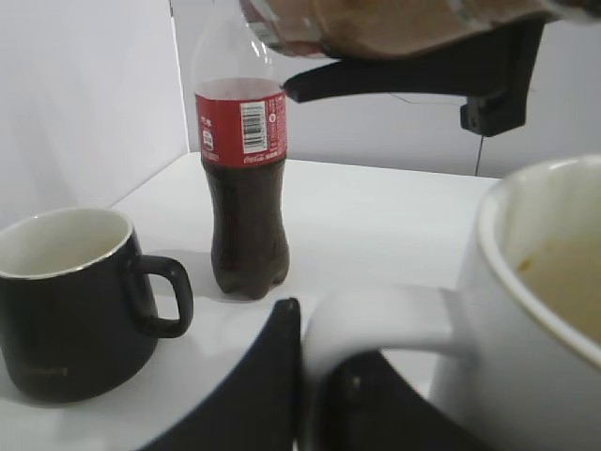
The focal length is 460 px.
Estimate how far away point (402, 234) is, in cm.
44.6
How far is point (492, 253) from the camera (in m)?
0.07
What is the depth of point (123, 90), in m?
0.50
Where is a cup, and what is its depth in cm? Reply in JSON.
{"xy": [82, 328], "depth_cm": 25.3}
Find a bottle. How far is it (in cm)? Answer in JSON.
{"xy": [240, 99], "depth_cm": 28.8}
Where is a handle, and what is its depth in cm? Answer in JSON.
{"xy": [163, 267], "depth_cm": 26.9}
